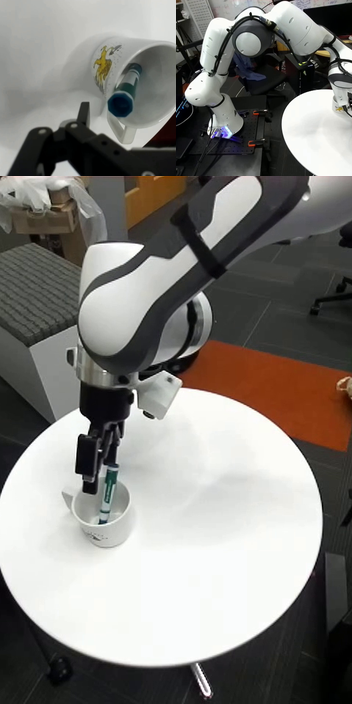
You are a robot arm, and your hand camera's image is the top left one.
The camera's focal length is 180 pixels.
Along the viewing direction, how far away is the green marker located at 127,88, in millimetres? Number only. 153
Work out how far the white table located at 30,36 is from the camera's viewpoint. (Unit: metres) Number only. 0.205
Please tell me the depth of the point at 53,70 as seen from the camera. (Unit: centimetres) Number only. 22.9
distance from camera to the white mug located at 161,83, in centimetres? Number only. 22.4
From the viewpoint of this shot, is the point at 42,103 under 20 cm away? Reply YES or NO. NO
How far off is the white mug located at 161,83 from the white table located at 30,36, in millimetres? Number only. 168
